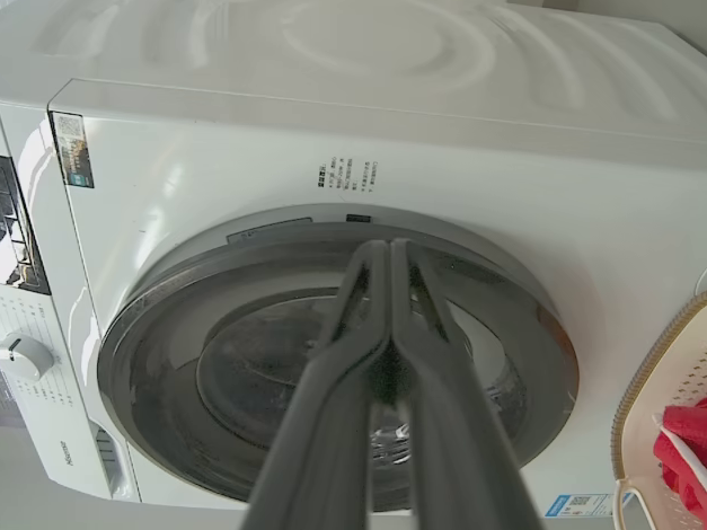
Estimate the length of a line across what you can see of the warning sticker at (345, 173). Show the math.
Physical size: about 4.9 cm
Endpoints: (317, 170), (376, 177)
Size in pixels = sqrt((376 - 317)^2 + (177 - 170)^2) = 59 px
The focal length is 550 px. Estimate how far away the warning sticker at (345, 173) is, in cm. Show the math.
Depth = focal length * physical size / size in pixels = 550 * 4.9 / 59 = 45.7 cm
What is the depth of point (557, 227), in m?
0.485
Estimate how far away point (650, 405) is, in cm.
59.9
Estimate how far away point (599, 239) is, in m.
0.495
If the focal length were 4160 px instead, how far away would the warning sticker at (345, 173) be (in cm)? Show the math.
Depth = focal length * physical size / size in pixels = 4160 * 4.9 / 59 = 345.5 cm
